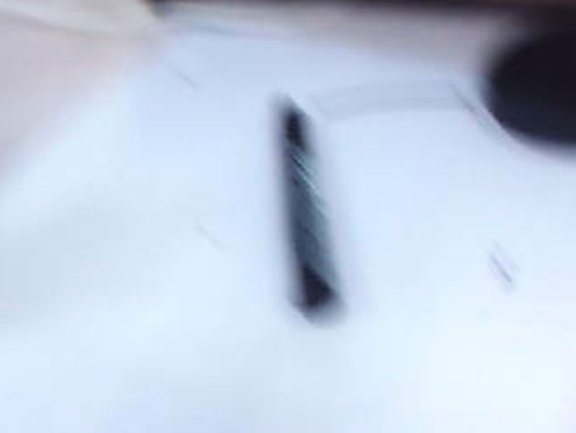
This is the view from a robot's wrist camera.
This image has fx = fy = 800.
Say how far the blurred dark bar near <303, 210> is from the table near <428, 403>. A straight line from the blurred dark bar near <303, 210> to the table near <428, 403> would be 103 mm long.
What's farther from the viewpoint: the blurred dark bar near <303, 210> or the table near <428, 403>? Ranking the blurred dark bar near <303, 210> and the table near <428, 403> by depth, the farther comes out as the blurred dark bar.
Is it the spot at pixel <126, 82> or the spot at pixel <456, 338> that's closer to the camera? Looking at the spot at pixel <126, 82> and the spot at pixel <456, 338>, what sits nearer the lens is the spot at pixel <456, 338>.
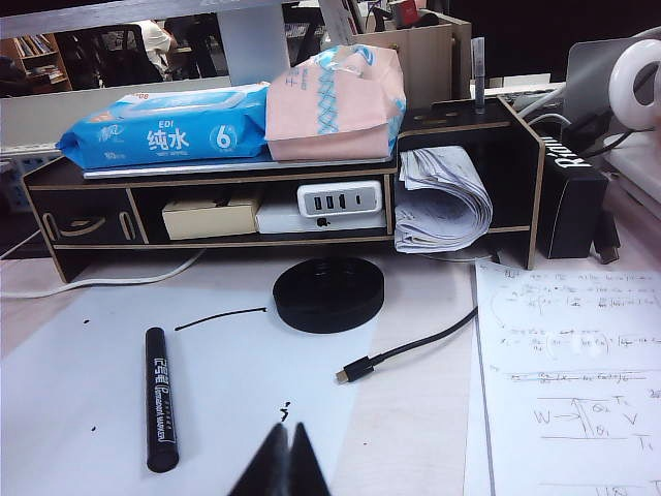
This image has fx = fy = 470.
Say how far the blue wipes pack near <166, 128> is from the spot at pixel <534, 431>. A straight line from the blue wipes pack near <166, 128> to the spot at pixel <534, 431> would be 375 mm long.
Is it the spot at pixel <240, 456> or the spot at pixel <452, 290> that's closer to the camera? Looking at the spot at pixel <240, 456> and the spot at pixel <452, 290>, what sits nearer the lens is the spot at pixel <240, 456>.
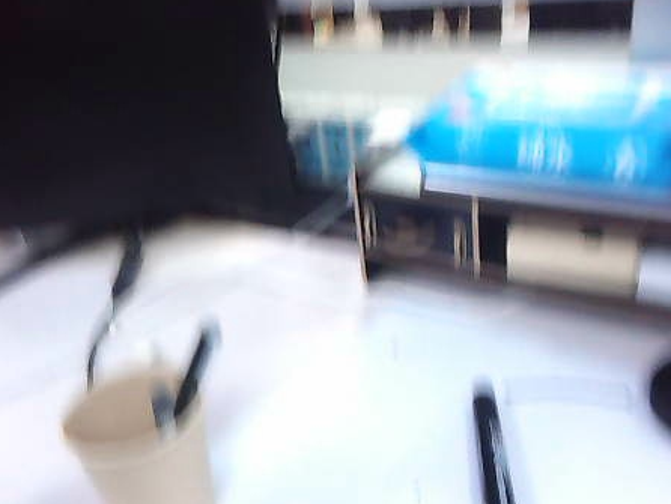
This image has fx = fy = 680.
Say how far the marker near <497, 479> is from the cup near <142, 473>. A straight line from the marker near <497, 479> to the cup near <142, 473> would be 193 mm long.
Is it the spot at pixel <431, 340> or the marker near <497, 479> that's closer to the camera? Looking at the spot at pixel <431, 340> and the marker near <497, 479>, what sits nearer the lens is the marker near <497, 479>.
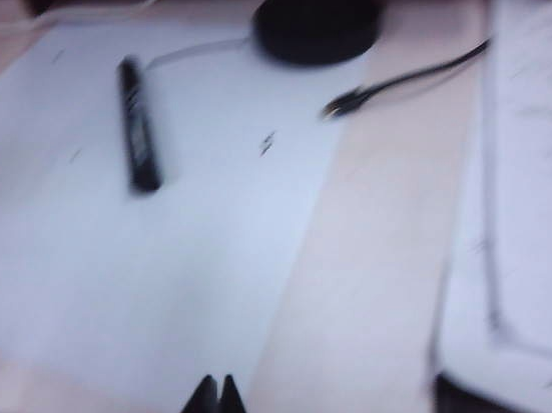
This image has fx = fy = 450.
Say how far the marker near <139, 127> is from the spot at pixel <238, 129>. A straight line from the marker near <139, 127> to the spot at pixel <238, 129> would be 63 mm long.
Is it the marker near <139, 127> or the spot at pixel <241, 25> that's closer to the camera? Looking at the marker near <139, 127> and the spot at pixel <241, 25>, what sits nearer the lens is the marker near <139, 127>.
